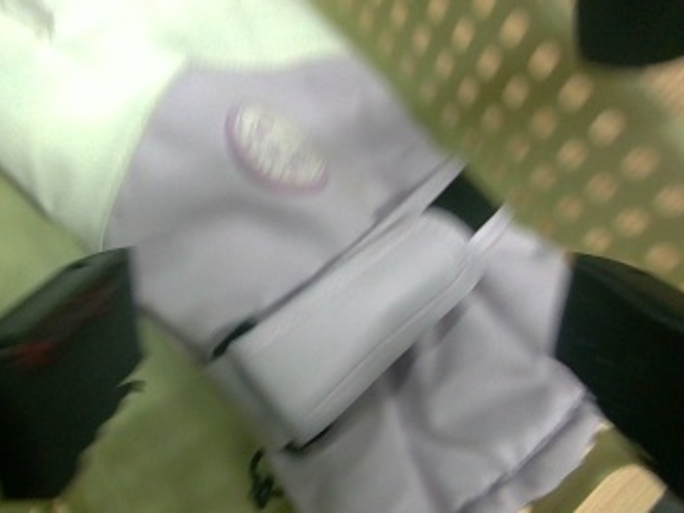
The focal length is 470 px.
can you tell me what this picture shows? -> a blurry close-up of a pale lilac-grey and whitish fabric item, which looks like a glove, with a strap across it and an oval badge, lying on a greenish surface beside a panel with rows of holes, with dark gripper parts at the edges.
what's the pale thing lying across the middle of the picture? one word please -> glove
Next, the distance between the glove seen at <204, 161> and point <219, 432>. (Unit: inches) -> 3.8 inches
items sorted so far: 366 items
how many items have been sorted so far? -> 366 items have been sorted so far.
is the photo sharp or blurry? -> it's pretty blurry, so fine details like the writing on the badge can't be read.
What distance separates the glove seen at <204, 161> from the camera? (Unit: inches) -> 4.0 inches
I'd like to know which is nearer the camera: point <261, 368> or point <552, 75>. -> point <261, 368>
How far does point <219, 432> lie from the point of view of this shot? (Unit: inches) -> 6.0 inches
